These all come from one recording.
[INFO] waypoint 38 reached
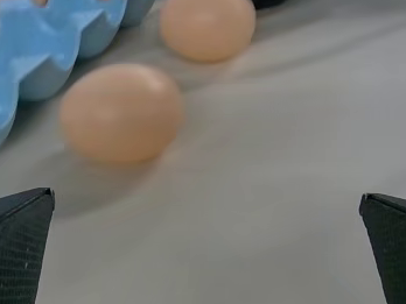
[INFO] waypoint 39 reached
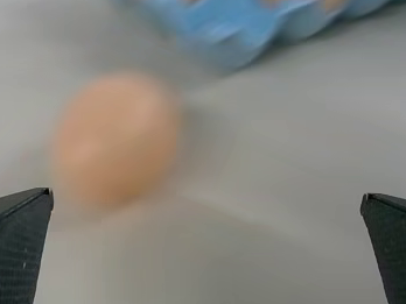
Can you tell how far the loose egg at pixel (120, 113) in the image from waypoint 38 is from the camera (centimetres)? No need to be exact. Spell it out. Seventeen centimetres.
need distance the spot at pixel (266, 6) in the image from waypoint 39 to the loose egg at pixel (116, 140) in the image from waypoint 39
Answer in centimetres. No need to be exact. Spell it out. Thirteen centimetres.
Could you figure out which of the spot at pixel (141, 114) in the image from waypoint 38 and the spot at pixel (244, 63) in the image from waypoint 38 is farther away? The spot at pixel (244, 63) in the image from waypoint 38.
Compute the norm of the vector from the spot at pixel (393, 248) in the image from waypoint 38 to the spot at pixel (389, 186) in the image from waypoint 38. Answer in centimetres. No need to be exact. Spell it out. Nine centimetres.
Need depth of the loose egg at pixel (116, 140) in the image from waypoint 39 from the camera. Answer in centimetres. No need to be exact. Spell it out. Fourteen centimetres.
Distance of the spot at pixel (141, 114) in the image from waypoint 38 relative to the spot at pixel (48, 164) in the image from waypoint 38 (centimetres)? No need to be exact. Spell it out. Five centimetres.
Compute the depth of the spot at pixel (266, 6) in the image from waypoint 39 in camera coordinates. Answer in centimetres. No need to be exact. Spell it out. Twenty-three centimetres.
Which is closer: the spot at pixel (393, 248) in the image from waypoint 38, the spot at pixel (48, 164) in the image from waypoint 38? The spot at pixel (393, 248) in the image from waypoint 38.
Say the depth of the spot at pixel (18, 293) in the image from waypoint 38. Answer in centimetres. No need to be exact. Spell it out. Eight centimetres.
